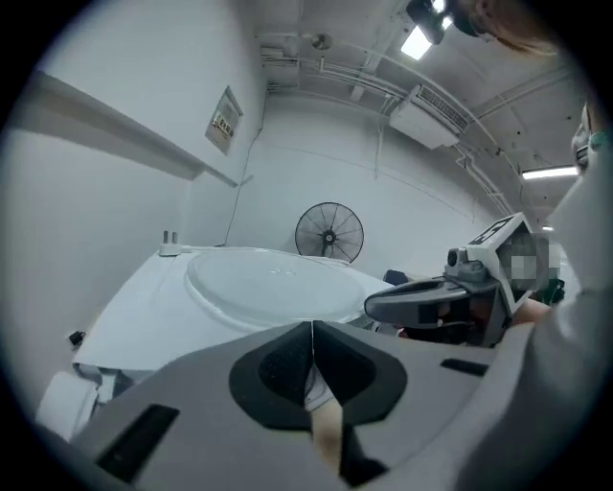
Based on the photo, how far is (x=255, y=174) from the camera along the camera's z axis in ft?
5.530

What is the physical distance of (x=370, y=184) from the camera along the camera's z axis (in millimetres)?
1802

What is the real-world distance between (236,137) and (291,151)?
2.344 feet

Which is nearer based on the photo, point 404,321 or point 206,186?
point 404,321

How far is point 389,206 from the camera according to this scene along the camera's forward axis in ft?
6.095

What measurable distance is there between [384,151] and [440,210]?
136.3 centimetres

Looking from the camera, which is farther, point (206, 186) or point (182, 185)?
point (206, 186)

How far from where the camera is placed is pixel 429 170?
5.890ft

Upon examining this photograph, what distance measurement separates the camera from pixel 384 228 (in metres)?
1.895

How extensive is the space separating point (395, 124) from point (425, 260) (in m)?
2.142

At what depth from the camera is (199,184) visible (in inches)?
41.48

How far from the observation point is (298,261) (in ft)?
0.946

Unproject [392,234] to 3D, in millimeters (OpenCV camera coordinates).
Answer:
(1208, -200, 1913)

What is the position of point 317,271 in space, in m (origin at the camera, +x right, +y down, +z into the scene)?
(0.017, 0.043, 0.261)

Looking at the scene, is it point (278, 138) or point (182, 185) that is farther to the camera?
point (278, 138)

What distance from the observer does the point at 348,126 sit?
165.7cm

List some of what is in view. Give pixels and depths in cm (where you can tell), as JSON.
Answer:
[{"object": "microwave", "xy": [144, 308]}, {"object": "fan", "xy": [328, 231], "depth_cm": 164.5}, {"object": "plate", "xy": [273, 284], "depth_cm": 17.4}]

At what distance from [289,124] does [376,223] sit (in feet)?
6.033
